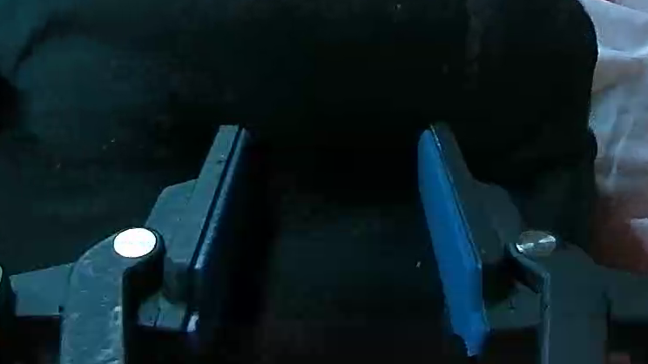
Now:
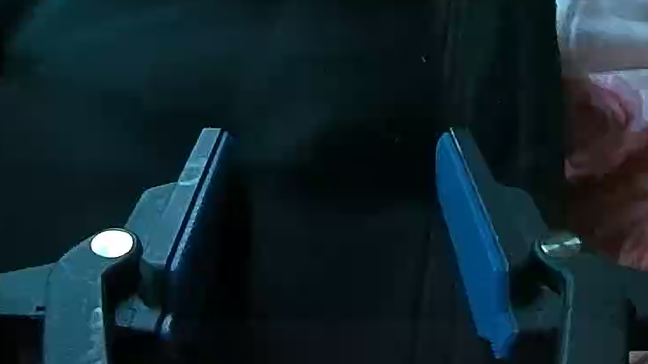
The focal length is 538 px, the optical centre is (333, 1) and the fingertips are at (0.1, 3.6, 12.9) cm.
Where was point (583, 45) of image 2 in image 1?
[637, 183]
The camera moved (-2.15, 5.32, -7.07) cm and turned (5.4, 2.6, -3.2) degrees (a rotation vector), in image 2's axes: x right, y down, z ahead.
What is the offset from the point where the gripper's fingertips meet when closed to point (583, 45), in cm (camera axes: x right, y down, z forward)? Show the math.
Match in image 1: (637, 183)
Lens distortion: too large to triangulate
Depth by eye ≈ 20.3 cm
Right of the camera ≈ 10.2 cm
Down from the camera ≈ 1.8 cm
Offset = (right, down, depth) − fingertips = (10.2, 1.8, 20.3) − (0.1, 3.6, 12.9) = (10.1, -1.8, 7.4) cm
Between the fingers? no
